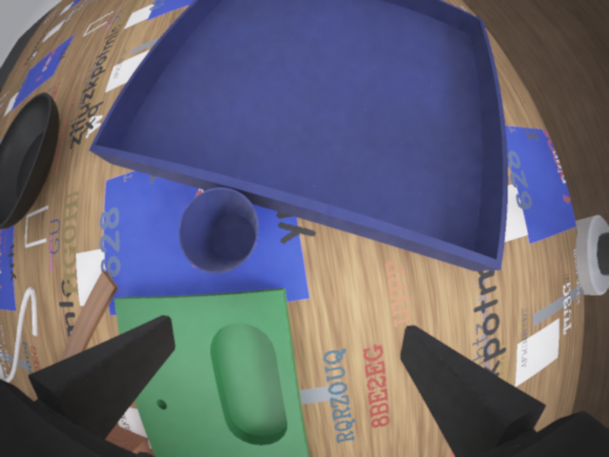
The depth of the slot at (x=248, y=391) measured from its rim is 11 mm.
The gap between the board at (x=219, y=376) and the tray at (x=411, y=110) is 45 mm.
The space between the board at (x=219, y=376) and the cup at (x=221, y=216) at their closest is 16 mm.
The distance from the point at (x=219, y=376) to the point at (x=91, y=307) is 122 mm.
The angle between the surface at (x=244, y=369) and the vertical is 90 degrees.
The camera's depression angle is 81 degrees.
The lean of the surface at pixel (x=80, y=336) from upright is 90 degrees.
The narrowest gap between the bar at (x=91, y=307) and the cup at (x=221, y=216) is 86 mm.
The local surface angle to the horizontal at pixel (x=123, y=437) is 90 degrees.
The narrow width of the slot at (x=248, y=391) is 41 mm.
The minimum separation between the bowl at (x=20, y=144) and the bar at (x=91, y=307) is 119 mm.
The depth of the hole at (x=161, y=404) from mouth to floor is 5 mm.
